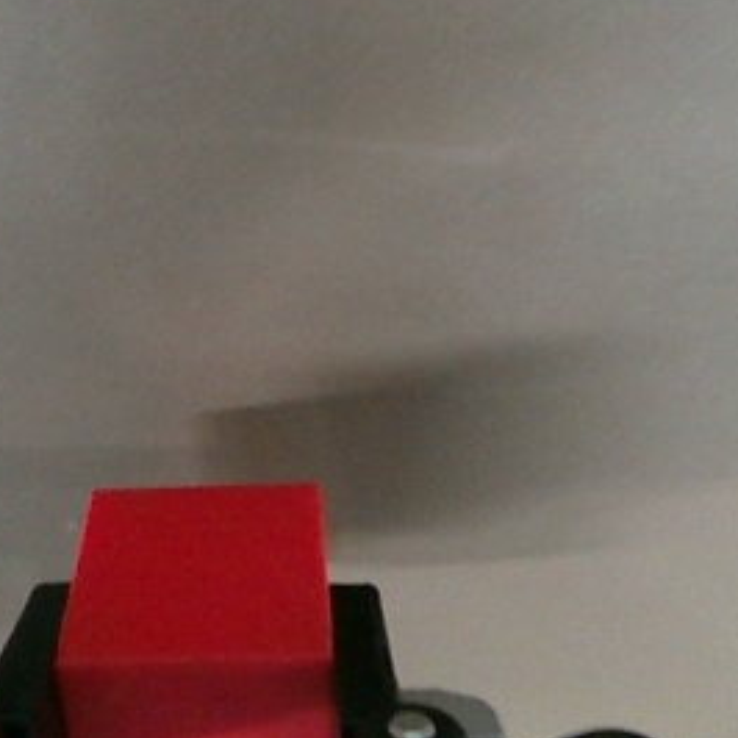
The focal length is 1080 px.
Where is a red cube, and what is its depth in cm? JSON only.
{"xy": [198, 694], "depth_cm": 13.0}
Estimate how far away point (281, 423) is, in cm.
17.1
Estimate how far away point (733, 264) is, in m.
0.151
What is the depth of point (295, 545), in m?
0.143
